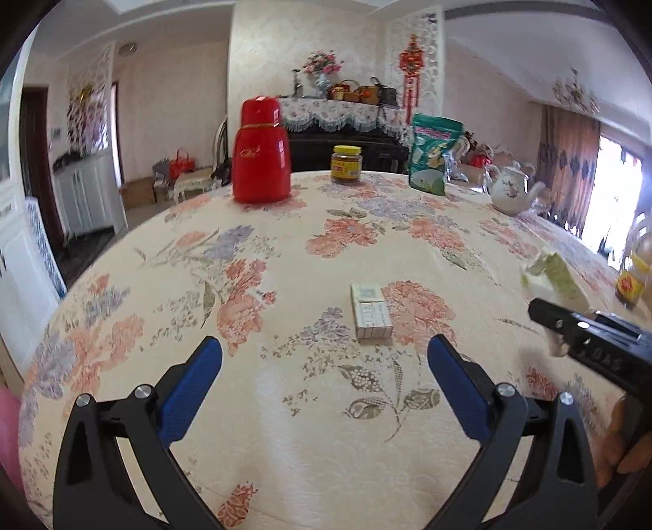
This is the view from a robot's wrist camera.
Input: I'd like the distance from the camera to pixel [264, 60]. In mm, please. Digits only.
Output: 1845
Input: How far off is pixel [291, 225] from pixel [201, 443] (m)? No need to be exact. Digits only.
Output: 0.36
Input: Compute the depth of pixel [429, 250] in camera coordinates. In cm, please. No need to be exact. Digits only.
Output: 37
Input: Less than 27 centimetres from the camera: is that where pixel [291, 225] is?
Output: No
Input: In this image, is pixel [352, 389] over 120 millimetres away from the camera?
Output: Yes
